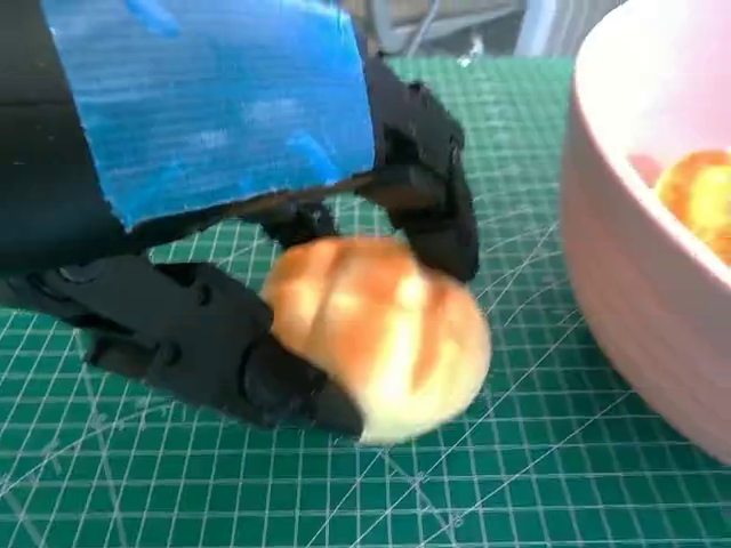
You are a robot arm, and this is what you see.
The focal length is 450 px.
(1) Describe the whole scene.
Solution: A black gripper with blue tape on it holds a golden-brown bread roll above a green gridded mat. To the right is a pink bowl with something orange and yellow inside it.
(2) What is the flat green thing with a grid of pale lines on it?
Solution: It is a cutting mat.
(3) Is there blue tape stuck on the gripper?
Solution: Yes, there is a piece of blue tape on the gripper.
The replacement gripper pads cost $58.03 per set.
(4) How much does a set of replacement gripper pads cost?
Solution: $58.03 per set
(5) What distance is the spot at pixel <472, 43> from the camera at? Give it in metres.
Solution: 1.139 m
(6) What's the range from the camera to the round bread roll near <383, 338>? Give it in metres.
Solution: 0.126 m
